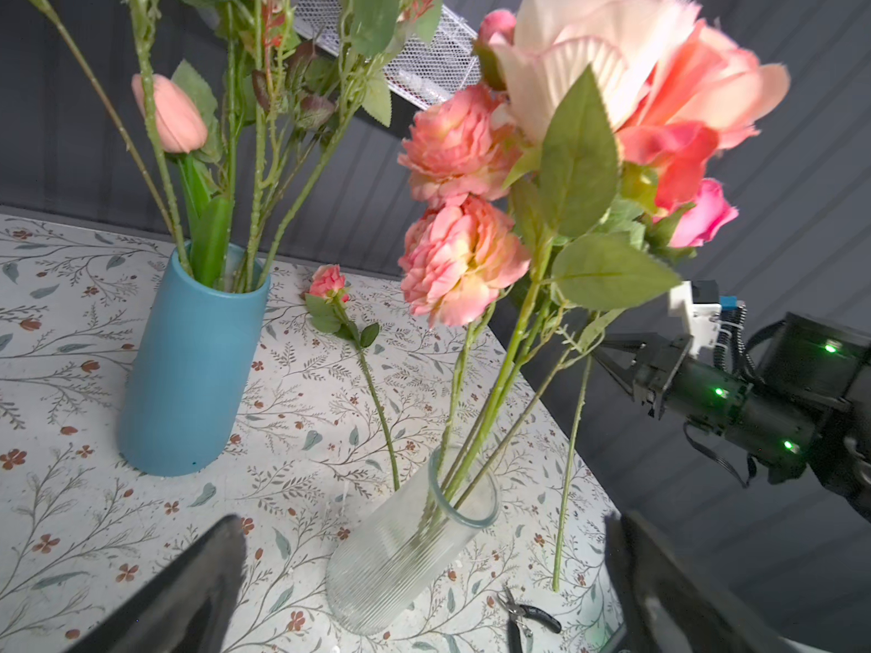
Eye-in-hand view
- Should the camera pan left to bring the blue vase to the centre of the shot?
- Yes
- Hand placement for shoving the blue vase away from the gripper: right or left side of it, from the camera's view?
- Right
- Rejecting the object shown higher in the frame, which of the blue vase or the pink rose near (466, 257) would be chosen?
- The blue vase
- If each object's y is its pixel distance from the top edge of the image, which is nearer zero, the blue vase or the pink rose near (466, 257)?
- The pink rose
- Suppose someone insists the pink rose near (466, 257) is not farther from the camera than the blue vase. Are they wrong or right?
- Right
